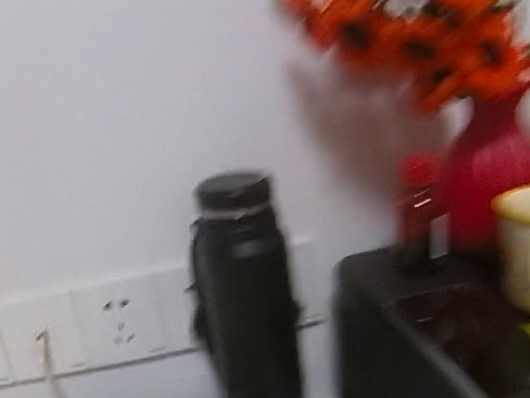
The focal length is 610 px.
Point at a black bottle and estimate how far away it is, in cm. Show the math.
Position in the image: (244, 321)
Opposite edges: (197, 307), (294, 302)
Size in the image = sqrt((294 - 197)^2 + (307 - 302)^2) = 97 px
Real size: about 9.4 cm
Depth = focal length * real size / size in the image = 610 * 9.4 / 97 = 59.1 cm
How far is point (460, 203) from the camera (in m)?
0.490
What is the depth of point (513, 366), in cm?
35.1
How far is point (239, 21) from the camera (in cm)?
55.1
